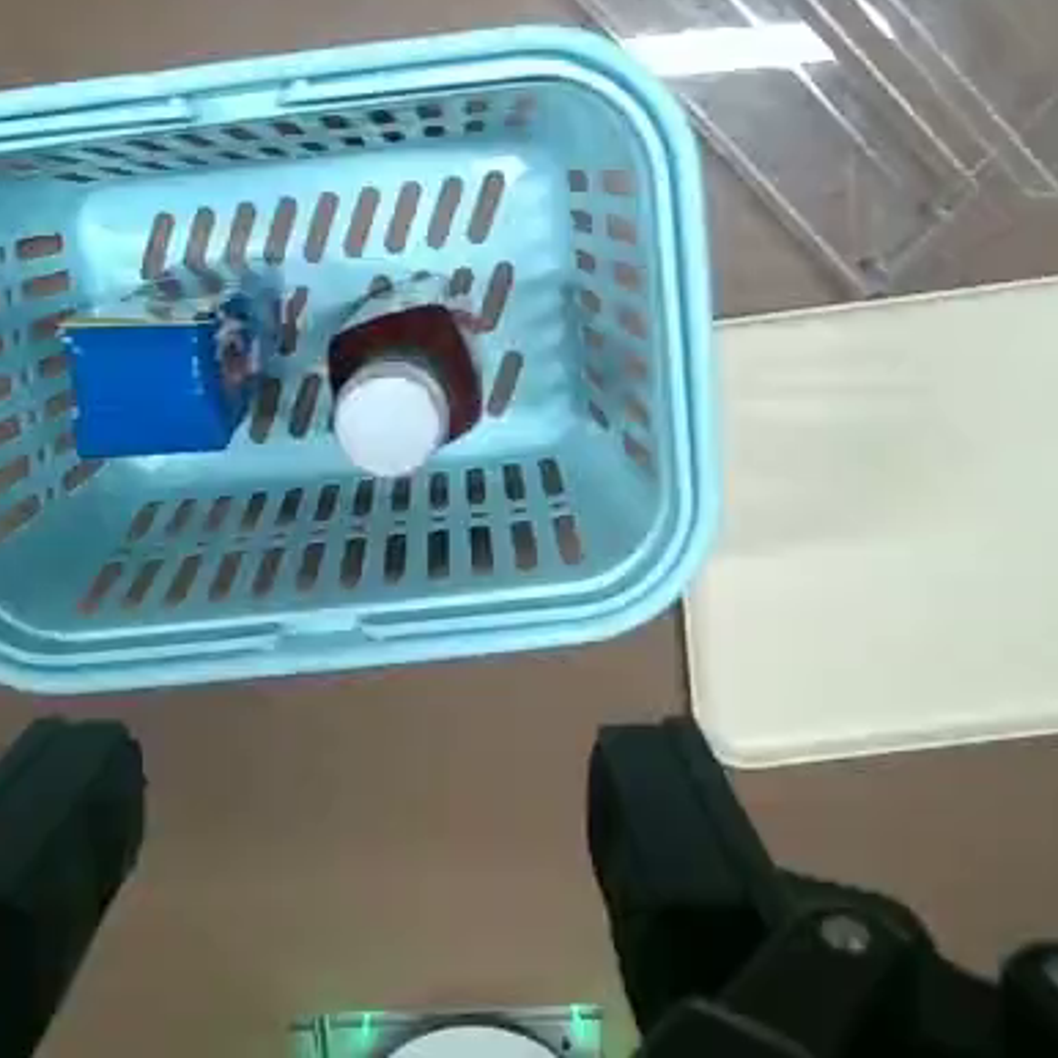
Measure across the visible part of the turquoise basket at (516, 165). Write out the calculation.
True size ≈ 23.1 cm
Opposite edges: (246, 61), (315, 668)
Size in the image = √((315 − 246)² + (668 − 61)²) = 611 px
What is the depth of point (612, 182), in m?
0.432
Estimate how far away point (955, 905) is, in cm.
64.0
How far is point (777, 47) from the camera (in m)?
0.534
